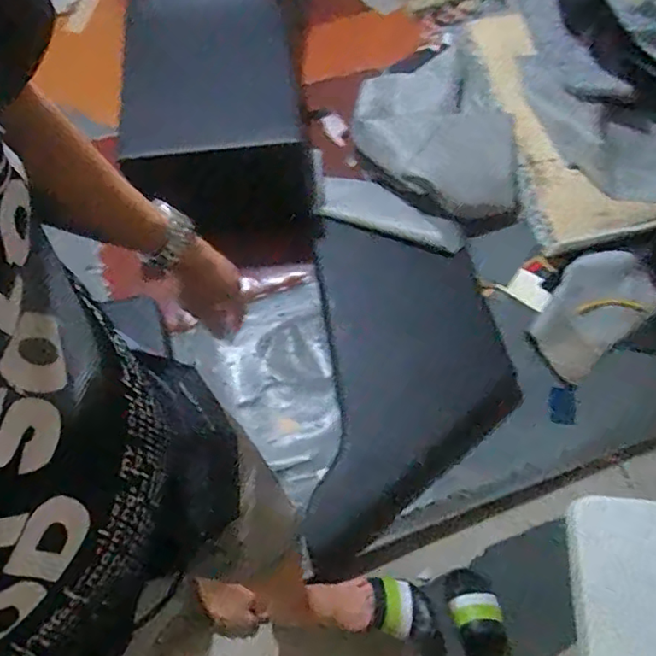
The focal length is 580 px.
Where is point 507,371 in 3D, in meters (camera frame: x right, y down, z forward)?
(0.416, 0.101, 1.337)

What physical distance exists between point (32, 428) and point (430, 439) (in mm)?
1078

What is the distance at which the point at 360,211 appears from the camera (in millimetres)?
1405

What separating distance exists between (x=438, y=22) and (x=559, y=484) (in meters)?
1.378

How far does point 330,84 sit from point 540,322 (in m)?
0.911

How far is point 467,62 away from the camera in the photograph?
1513mm

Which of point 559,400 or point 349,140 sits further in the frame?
point 349,140

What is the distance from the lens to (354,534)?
117.9 cm

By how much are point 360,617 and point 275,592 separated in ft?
0.524

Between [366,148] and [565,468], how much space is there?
34.68 inches

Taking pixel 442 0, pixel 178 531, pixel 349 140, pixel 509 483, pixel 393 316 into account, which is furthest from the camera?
pixel 442 0

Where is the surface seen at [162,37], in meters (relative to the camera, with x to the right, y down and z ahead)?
(-0.395, -0.696, 1.378)

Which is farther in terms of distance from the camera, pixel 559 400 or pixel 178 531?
pixel 559 400

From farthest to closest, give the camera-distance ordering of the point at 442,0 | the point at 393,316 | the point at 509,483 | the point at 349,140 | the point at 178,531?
the point at 442,0
the point at 349,140
the point at 393,316
the point at 509,483
the point at 178,531

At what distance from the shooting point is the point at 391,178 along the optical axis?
4.634 ft

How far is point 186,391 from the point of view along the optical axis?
535 millimetres

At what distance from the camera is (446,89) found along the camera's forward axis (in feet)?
4.892

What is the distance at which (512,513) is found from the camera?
3.960ft

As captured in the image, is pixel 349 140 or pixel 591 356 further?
pixel 349 140

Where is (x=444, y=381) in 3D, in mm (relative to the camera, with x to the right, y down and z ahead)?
(268, 122, 1328)

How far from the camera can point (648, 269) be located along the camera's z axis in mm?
1345

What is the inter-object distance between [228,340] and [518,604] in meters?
0.786

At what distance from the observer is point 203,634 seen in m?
1.098
